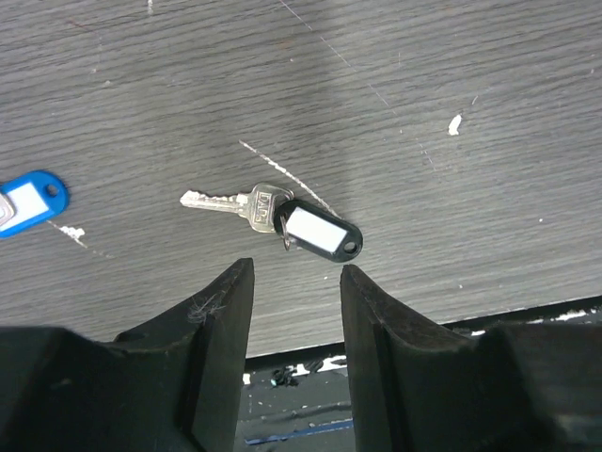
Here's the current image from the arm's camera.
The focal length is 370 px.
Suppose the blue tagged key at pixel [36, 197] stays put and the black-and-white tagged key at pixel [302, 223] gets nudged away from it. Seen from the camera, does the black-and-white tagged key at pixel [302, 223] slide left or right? right
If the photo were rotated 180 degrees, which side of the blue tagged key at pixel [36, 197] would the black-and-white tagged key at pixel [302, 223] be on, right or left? left
